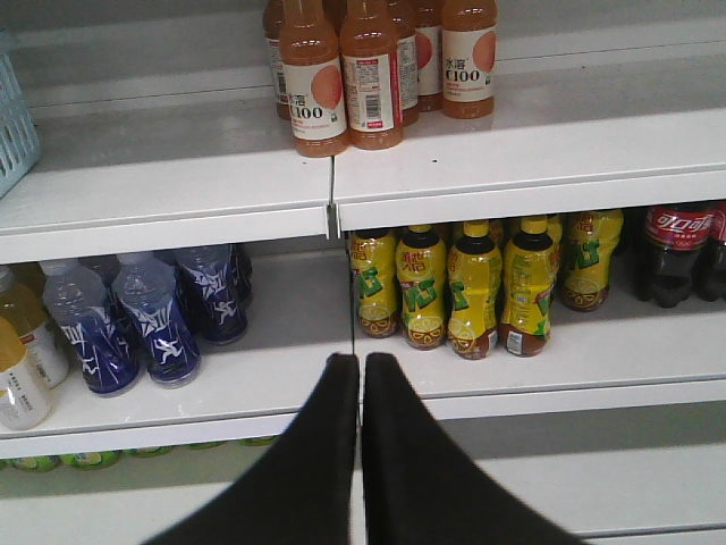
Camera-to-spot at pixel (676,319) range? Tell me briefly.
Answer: Roughly 79.6 cm.
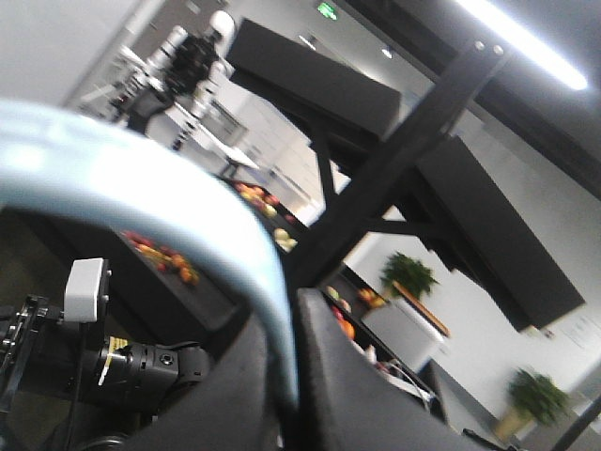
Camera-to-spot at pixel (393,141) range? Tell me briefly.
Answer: Roughly 90.3 cm.
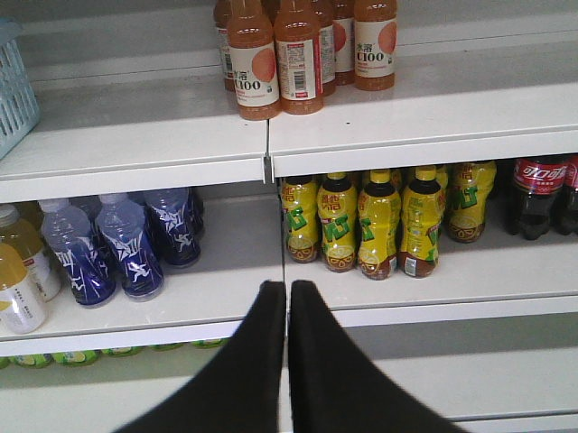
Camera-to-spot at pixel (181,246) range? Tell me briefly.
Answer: Roughly 83.0 cm.
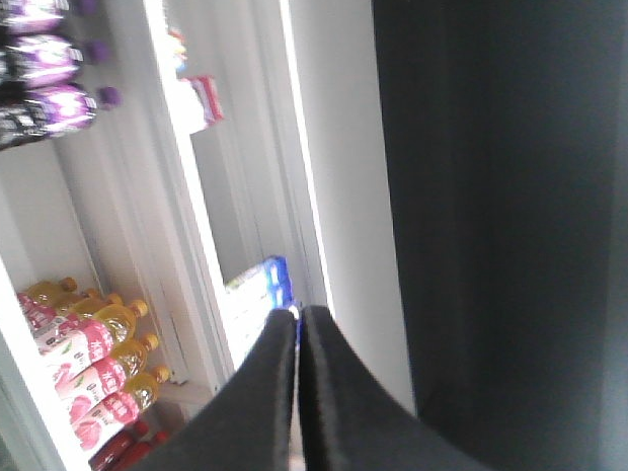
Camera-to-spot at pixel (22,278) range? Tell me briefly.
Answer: Roughly 104.7 cm.
